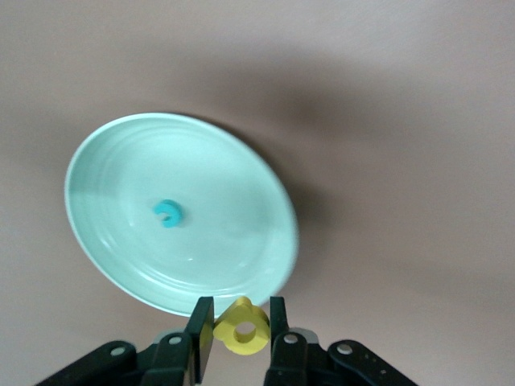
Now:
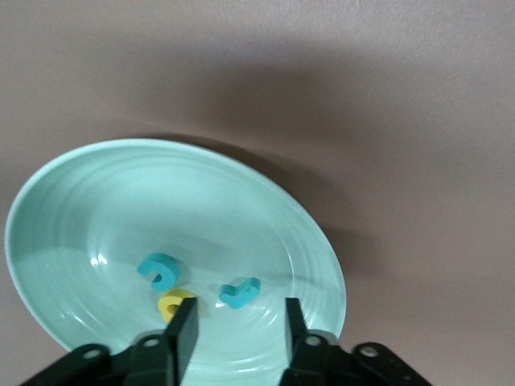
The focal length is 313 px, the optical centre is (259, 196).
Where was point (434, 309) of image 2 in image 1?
[365, 261]
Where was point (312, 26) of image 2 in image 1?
[283, 51]
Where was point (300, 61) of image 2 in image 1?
[274, 72]
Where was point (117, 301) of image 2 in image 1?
[135, 234]
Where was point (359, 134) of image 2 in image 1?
[312, 125]
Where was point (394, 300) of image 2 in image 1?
[336, 251]
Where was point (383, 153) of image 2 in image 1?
[328, 139]
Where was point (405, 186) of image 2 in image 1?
[343, 164]
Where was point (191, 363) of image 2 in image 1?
[185, 289]
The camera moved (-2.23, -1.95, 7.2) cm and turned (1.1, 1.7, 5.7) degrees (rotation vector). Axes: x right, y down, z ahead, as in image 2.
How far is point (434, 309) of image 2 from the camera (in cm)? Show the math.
In image 1: (365, 261)
Lens distortion: small
Corrected for the turn = (365, 261) rotated by (-1.1, -1.7, -5.7) degrees = (361, 256)
Parallax in x = 361 - 434 = -73 px
Pixels from centre = 361 - 259 = 102 px
Depth = (focal length * move right - pixels from centre * move ahead) / parallax = (313 * (-2.23) - 102 * 7.2) / (-73) = (-697.99 - 734.4) / (-73) = -1432.39 / (-73) = 19.6 cm
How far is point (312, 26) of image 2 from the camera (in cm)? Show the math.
In image 1: (283, 51)
Lens distortion: small
Corrected for the turn = (283, 51) rotated by (-1.1, -1.7, -5.7) degrees = (259, 57)
Parallax in x = 259 - 312 = -53 px
Pixels from centre = 259 - 259 = 0 px
Depth = (focal length * move right - pixels from centre * move ahead) / parallax = (313 * (-2.23) - 0 * 7.2) / (-53) = (-697.99 - 0) / (-53) = -697.99 / (-53) = 13.2 cm
